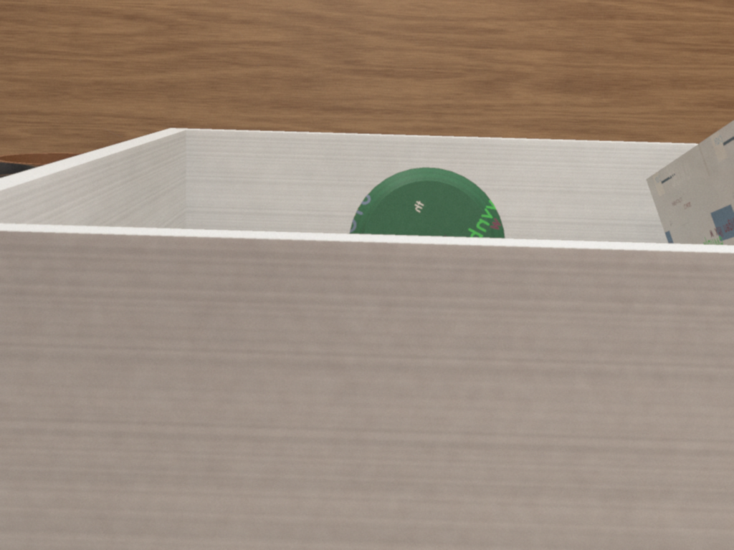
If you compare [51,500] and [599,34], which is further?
[599,34]

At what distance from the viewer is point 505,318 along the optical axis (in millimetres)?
252

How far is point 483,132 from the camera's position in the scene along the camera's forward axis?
1.01m

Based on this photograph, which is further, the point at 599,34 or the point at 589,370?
the point at 599,34

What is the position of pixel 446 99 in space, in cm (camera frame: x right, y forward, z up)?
(7.0, 100.5, 15.5)

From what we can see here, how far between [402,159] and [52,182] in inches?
11.36

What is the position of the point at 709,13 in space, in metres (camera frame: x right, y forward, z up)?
(0.306, 1.017, 0.233)

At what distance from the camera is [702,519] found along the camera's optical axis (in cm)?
26.0

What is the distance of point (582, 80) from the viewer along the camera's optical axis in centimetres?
101.5

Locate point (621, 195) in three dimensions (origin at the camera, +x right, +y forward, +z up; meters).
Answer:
(0.142, 0.637, 0.044)

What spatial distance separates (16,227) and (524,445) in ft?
0.41

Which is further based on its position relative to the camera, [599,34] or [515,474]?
[599,34]

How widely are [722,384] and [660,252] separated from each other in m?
0.03

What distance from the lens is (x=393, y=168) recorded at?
63.5 cm

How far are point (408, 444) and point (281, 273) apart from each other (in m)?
0.05

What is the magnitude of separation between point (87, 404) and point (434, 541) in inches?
3.33

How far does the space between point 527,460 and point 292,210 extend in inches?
15.68

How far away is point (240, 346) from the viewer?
0.25 meters

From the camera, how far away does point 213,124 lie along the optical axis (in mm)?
987

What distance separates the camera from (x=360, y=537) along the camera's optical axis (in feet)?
0.86

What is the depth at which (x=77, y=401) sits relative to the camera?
25.7 cm
